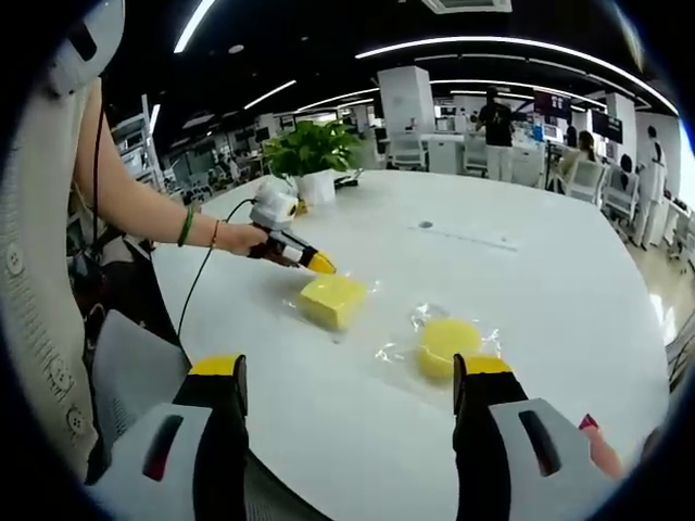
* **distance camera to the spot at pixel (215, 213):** 1.13 meters
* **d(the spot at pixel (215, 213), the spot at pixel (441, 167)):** 2.82 meters
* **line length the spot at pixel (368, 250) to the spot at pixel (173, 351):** 0.47 meters
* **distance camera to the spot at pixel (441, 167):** 2.82 meters
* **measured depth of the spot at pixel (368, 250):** 0.52 meters
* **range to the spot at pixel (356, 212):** 0.73 meters
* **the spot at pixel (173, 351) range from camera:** 0.31 meters
